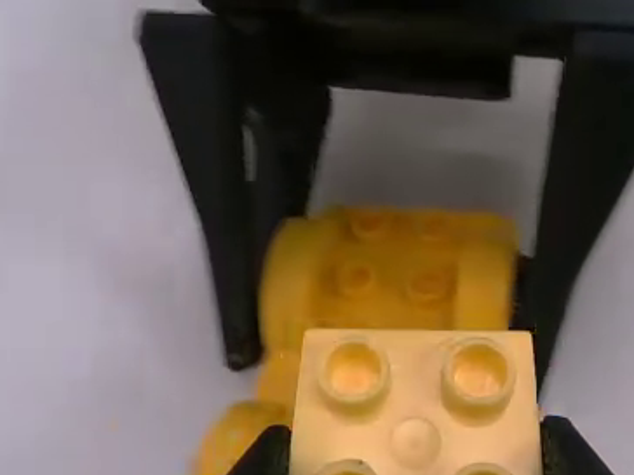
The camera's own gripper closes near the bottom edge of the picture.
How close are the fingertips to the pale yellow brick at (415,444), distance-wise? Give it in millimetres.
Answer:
4
